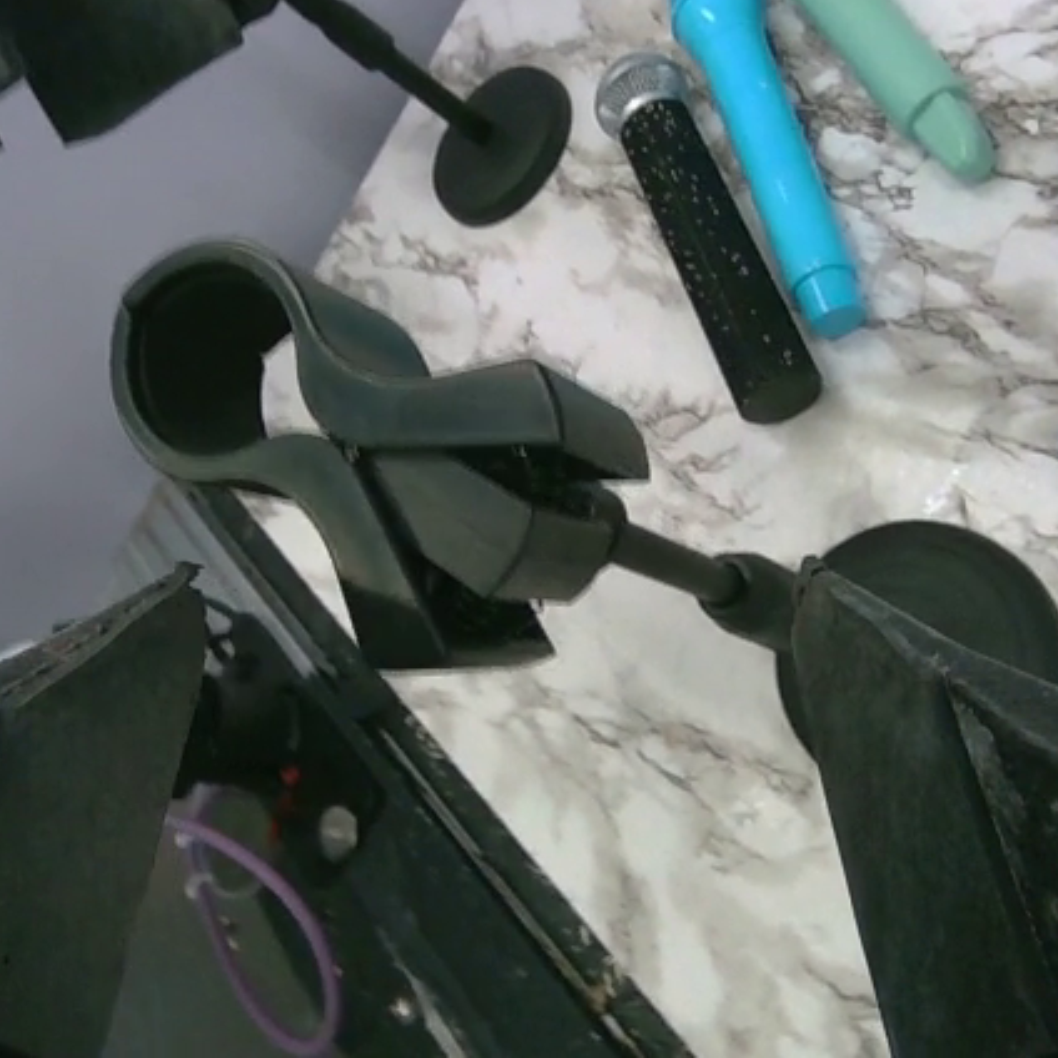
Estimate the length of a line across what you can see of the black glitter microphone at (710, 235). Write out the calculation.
Actual size ≈ 3.6 cm
Edge pixels: (671, 254), (741, 221)
Apparent size = √((741 − 671)² + (254 − 221)²) = 77 px
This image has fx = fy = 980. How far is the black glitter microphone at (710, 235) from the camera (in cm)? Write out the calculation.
Depth = focal length × actual size / apparent size = 980 × 3.6 / 77 = 45.8 cm
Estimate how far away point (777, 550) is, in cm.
43.1
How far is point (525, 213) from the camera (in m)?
0.610
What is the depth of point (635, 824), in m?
0.437
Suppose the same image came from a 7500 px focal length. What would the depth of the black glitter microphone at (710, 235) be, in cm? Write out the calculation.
Depth = focal length × actual size / apparent size = 7500 × 3.6 / 77 = 350.6 cm
